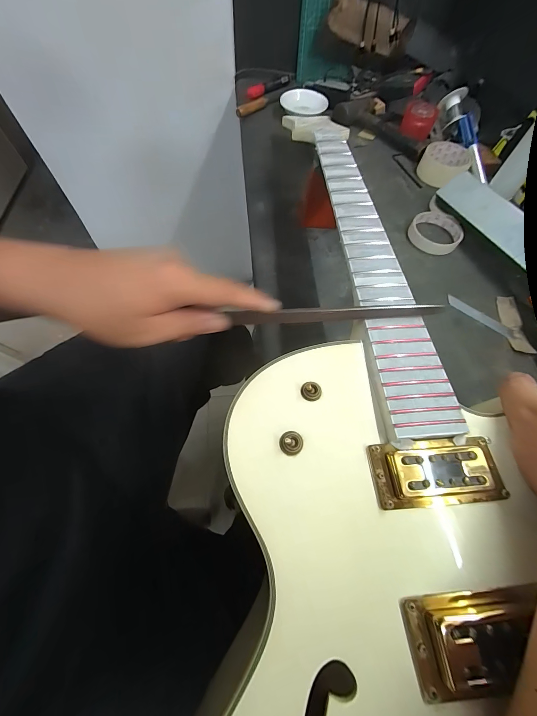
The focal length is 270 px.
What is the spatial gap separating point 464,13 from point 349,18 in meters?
0.287

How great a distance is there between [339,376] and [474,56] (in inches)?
40.80

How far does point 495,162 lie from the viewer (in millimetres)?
540

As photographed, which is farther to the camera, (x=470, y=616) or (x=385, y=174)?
(x=385, y=174)

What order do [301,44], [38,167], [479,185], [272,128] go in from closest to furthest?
[479,185], [272,128], [301,44], [38,167]

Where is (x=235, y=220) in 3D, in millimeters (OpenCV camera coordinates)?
(-115, -478, 951)

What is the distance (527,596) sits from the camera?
0.547 ft

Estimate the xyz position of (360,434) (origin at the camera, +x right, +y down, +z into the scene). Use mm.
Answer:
(73, 62, 218)

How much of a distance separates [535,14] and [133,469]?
1311 mm

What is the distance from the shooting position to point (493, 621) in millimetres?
157

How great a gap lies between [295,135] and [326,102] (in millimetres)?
263

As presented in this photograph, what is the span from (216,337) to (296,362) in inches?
13.77

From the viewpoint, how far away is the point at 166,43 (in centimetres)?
73.1

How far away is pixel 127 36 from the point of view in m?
0.712

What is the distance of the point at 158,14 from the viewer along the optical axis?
68.0cm

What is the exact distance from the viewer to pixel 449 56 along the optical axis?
0.600 meters

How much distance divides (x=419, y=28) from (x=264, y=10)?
15.40 inches

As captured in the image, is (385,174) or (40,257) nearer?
(40,257)

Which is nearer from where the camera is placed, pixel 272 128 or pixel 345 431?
pixel 345 431

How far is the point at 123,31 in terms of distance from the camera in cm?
70.2

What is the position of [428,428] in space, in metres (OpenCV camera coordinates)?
(0.120, 0.053, 0.205)

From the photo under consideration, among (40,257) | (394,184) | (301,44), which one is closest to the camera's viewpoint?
(40,257)

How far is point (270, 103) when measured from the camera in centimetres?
65.7
